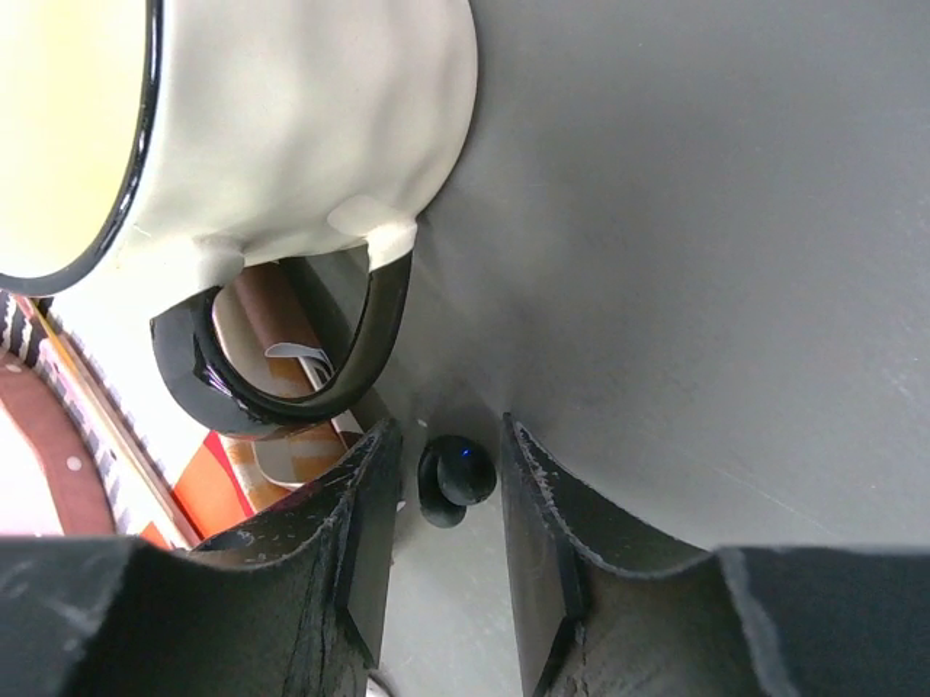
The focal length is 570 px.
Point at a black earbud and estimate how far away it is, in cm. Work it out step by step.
Location: (457, 478)
Edge pixels: (457, 436), (457, 523)
Apparent span = 523 − 436 = 87 px
True span ≈ 2.5 cm
Depth = focal length × true span / apparent span = 570 × 2.5 / 87 = 16.4 cm
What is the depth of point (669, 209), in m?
0.12
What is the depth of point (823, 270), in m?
0.11
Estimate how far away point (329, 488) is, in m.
0.10
